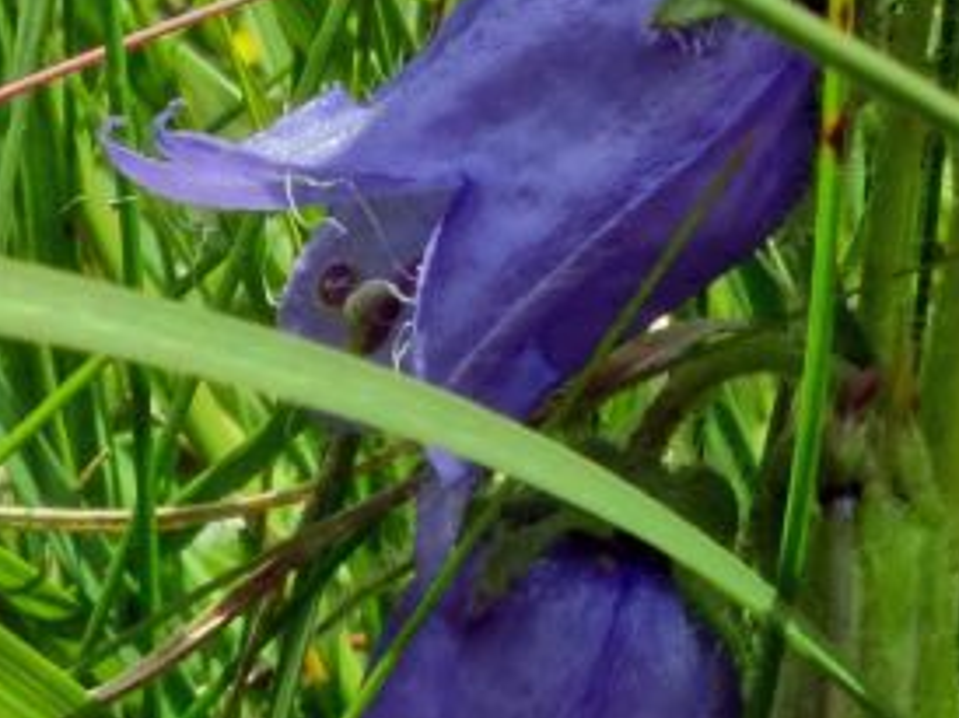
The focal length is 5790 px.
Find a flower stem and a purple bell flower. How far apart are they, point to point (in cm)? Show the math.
Flower stem: pixel (943, 527), depth ~ 23.2 cm
Purple bell flower: pixel (519, 169), depth ~ 23.8 cm
Gap in the image plane ~ 2.2 cm
Depth gap = 23.8 - 23.2 = 0.6 cm
Straight-line distance = sqrt(gap in the image plane**2 + depth gap**2) = sqrt(2.2**2 + 0.6**2) = 2.3 cm
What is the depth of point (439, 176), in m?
0.238
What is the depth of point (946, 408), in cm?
23.6
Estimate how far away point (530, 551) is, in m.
0.233
